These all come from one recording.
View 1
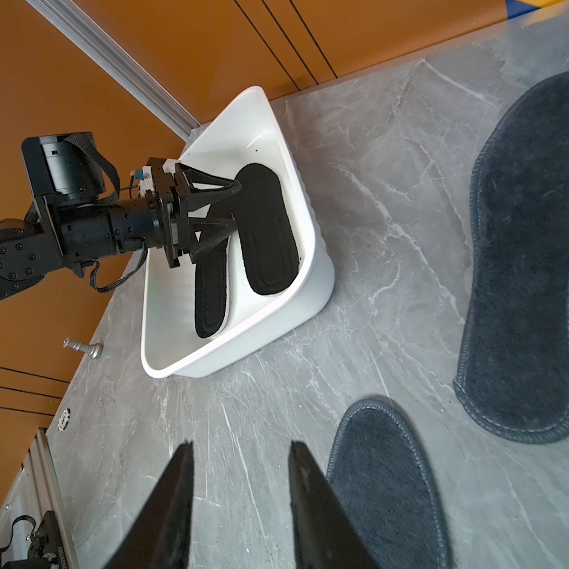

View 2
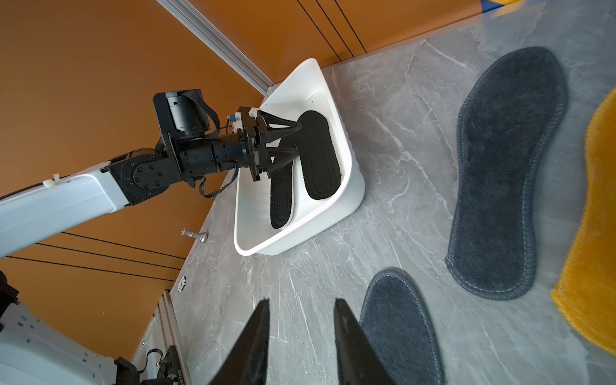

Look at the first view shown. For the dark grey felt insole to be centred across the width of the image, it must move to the left.
